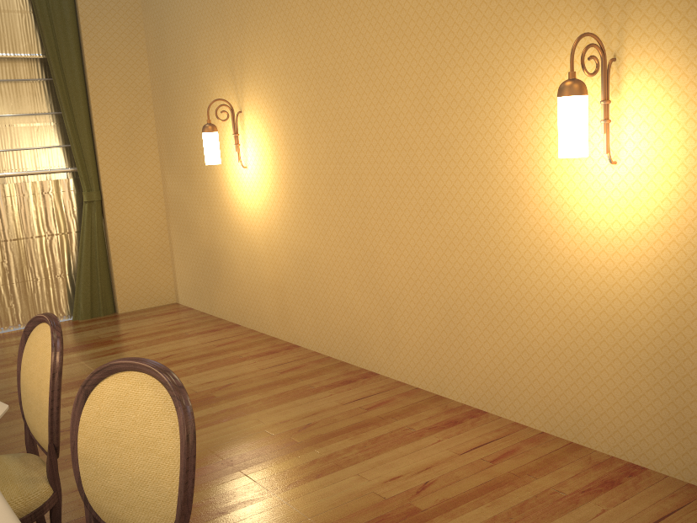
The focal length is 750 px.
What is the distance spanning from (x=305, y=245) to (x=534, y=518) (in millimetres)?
2765

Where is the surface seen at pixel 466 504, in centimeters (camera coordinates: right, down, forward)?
(47, 96, 292)

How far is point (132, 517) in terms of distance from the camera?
183 centimetres

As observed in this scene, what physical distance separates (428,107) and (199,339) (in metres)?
2.83

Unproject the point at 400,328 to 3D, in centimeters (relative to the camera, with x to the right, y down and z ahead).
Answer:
(30, 39, 437)

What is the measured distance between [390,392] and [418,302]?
1.80 feet

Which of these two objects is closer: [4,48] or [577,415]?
[577,415]

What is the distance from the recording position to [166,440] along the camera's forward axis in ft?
5.76

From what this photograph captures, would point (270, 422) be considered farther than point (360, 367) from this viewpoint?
No

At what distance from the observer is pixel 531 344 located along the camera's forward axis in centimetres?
353

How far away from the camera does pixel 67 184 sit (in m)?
6.77

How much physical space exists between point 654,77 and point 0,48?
17.9 feet

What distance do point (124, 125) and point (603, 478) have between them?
17.4 feet

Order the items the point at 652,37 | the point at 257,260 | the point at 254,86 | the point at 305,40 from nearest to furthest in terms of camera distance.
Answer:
the point at 652,37, the point at 305,40, the point at 254,86, the point at 257,260

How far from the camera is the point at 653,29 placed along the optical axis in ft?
9.13

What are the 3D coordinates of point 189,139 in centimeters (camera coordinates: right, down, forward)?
(-134, -103, 640)

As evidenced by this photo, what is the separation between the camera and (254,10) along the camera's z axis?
204 inches

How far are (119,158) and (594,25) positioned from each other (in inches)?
193

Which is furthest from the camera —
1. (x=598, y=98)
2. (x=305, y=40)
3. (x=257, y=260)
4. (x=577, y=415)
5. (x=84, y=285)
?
(x=84, y=285)

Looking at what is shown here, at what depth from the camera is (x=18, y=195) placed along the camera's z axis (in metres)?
6.56

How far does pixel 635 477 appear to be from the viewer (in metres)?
3.02

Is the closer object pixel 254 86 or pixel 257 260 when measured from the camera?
pixel 254 86

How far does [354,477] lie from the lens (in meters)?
3.23
